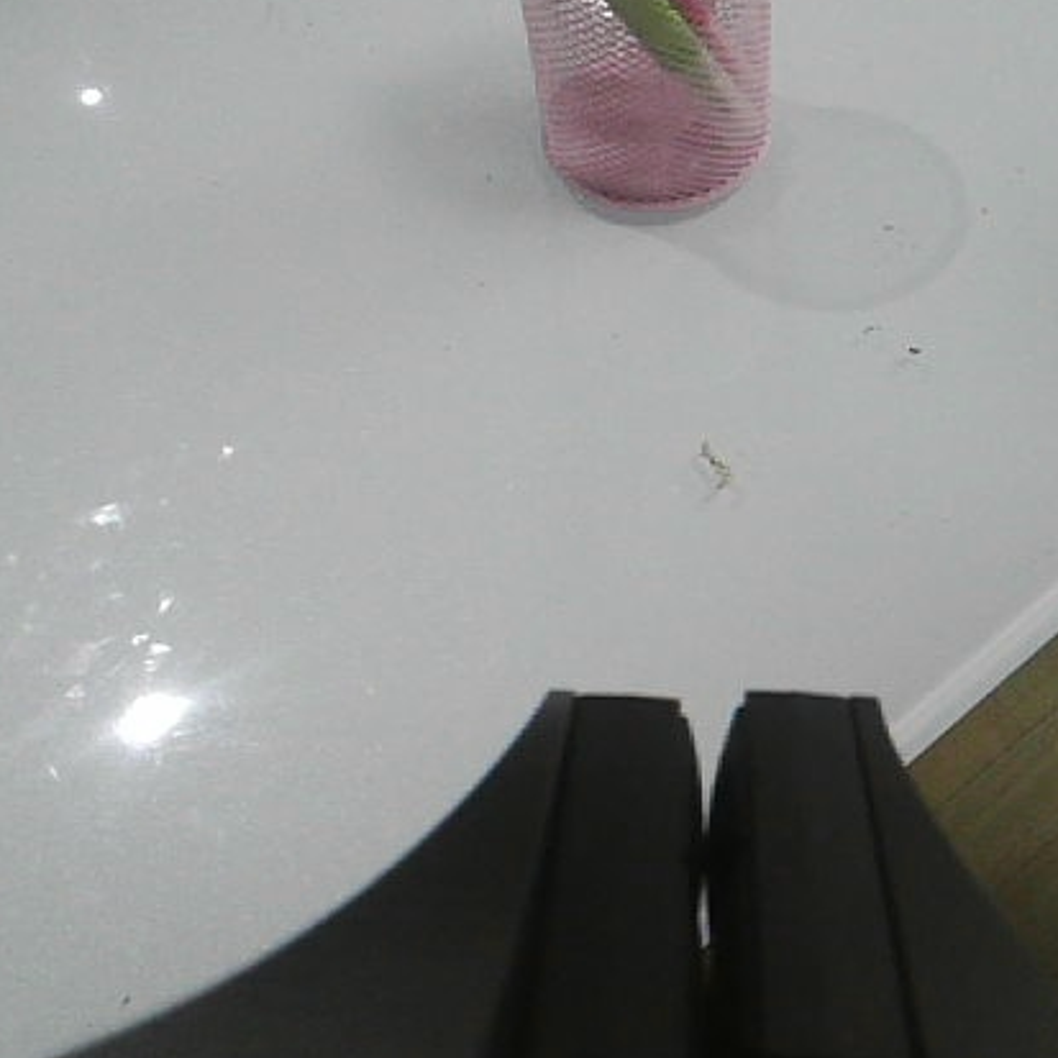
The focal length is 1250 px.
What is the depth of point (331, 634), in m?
0.348
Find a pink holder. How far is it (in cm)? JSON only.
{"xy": [649, 42], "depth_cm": 36.8}
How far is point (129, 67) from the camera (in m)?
0.470
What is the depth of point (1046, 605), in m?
0.347
